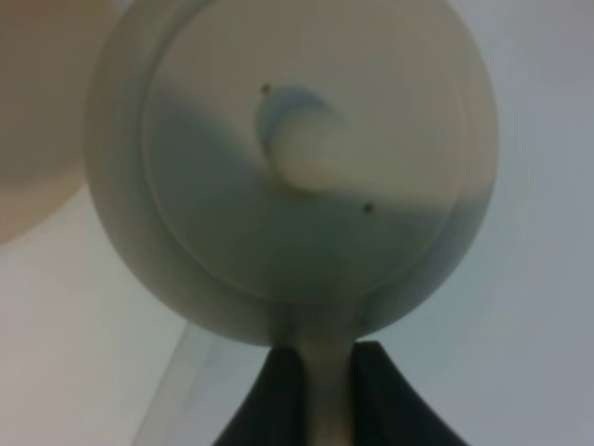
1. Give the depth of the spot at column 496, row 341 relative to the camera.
Approx. 33.9 centimeters
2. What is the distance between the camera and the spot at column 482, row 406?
Approx. 36.3 centimeters
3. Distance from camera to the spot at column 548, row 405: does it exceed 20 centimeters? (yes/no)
Yes
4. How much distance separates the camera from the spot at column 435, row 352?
Approx. 34.7 centimeters
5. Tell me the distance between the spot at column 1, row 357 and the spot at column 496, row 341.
Approx. 26.3 centimeters
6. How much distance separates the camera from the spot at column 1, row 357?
Approx. 27.5 centimeters
